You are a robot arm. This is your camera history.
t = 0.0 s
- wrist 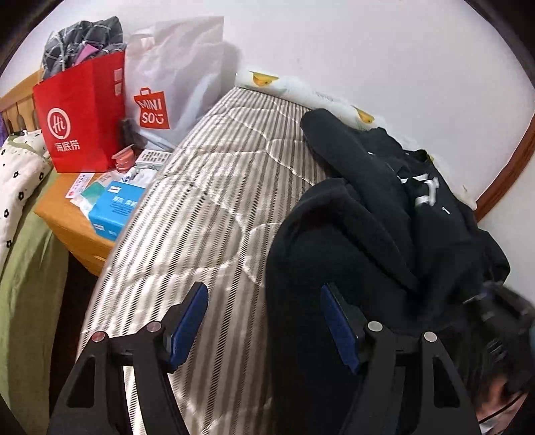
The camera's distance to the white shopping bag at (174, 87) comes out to 11.6 in.
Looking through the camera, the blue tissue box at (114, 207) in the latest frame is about 10.1 in away.
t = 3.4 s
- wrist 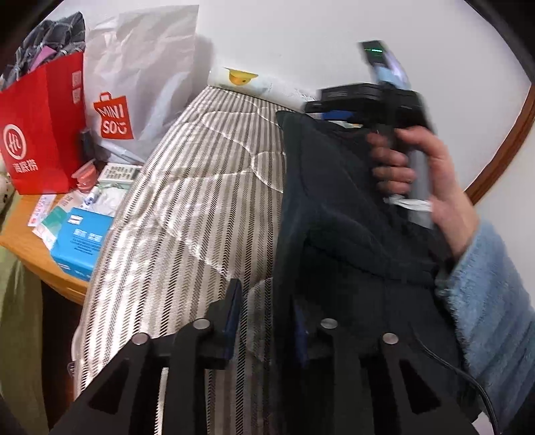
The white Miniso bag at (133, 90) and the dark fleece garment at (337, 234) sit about 13.9 in from each other.
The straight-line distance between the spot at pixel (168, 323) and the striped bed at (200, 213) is 3.2 in.
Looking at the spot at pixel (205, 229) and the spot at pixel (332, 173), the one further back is the spot at pixel (332, 173).
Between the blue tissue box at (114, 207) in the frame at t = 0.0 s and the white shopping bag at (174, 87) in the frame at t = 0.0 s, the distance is 9.9 in.
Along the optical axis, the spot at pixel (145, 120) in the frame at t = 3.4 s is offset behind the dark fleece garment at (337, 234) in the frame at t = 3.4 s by 5.5 in.
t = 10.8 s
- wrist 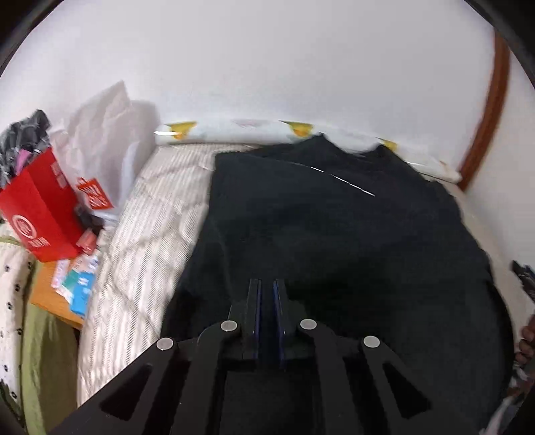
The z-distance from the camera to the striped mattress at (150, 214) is 9.8 in.
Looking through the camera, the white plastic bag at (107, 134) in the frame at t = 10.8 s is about 10.8 in away.
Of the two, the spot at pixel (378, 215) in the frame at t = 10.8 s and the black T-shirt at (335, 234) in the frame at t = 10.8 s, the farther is the spot at pixel (378, 215) in the frame at t = 10.8 s.
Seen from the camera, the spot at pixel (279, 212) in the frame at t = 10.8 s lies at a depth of 9.2 in.
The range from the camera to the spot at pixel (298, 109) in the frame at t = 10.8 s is 14.9 in.
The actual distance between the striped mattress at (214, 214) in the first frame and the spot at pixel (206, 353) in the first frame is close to 4.2 in.
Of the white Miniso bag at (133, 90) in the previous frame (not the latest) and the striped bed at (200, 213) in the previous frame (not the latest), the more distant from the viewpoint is the white Miniso bag.
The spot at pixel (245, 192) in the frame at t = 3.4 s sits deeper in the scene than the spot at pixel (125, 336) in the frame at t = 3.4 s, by 3.6 in.
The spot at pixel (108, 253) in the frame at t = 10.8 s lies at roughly 8.0 in from the camera.
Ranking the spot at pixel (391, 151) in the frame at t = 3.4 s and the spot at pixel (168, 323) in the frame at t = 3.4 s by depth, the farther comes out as the spot at pixel (391, 151) in the frame at t = 3.4 s.
